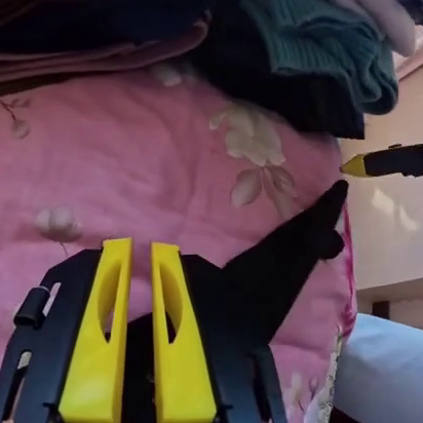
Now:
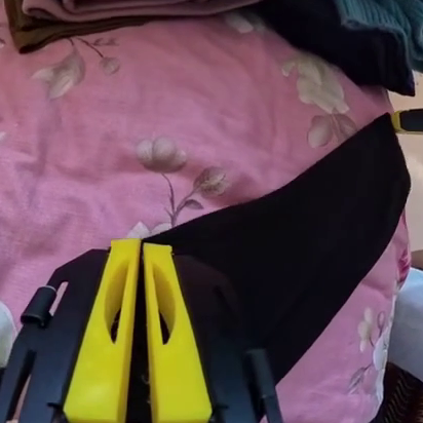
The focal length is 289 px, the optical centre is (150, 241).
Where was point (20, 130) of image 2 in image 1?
out of view
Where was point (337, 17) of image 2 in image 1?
[267, 64]
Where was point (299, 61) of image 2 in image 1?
[230, 111]
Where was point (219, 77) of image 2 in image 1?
[132, 137]
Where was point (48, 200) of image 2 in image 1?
out of view
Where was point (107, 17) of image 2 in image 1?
[26, 76]
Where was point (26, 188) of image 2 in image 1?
out of view
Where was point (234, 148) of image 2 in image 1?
[138, 215]
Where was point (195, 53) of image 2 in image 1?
[111, 112]
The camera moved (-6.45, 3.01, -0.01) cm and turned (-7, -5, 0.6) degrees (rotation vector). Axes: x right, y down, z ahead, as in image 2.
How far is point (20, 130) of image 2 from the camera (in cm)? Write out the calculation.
Match in image 1: out of view, so can't triangulate
Depth by eye ~ 21.7 cm
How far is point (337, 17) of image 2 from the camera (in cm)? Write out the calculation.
Match in image 1: (267, 64)
Lens distortion: too large to triangulate
Depth by eye ~ 22.3 cm
